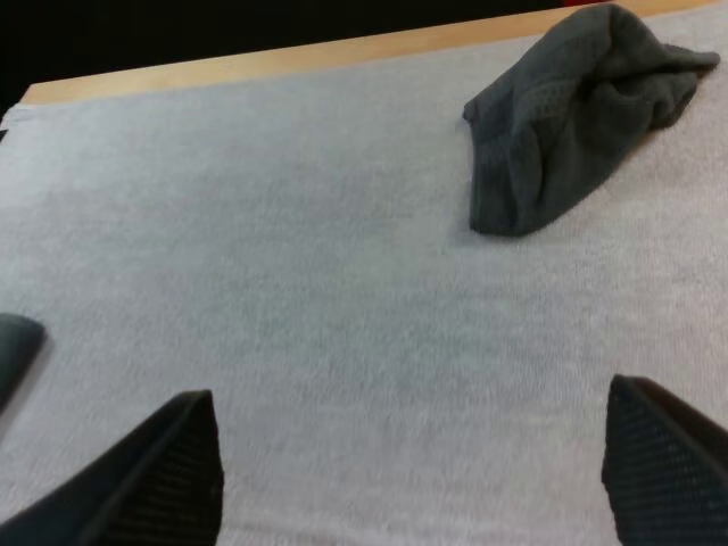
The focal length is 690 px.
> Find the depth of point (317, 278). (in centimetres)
54.9 centimetres
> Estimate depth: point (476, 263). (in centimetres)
50.6 centimetres
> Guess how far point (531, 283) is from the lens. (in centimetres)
48.1 centimetres
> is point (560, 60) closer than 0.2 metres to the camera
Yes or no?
no
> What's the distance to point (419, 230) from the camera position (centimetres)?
54.1 centimetres
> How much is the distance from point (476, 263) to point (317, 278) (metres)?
0.127 metres
